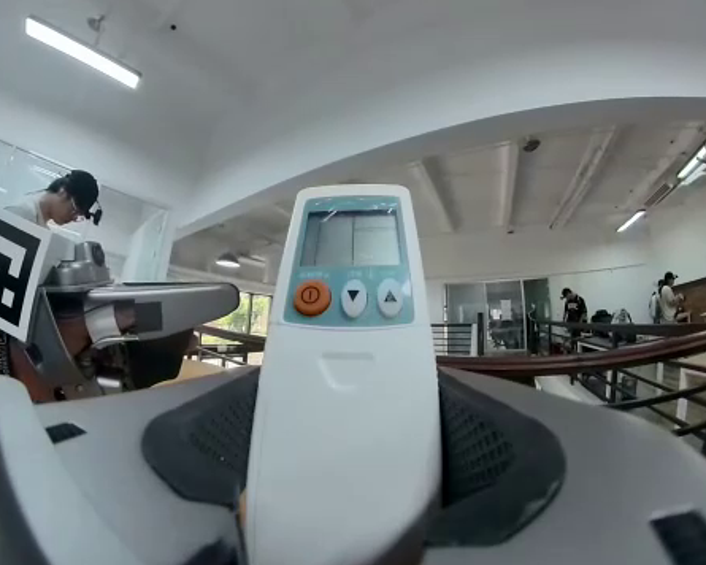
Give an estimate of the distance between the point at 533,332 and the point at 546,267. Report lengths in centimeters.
168.7 cm
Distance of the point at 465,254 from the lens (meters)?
6.137 m
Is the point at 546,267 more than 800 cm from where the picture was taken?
no
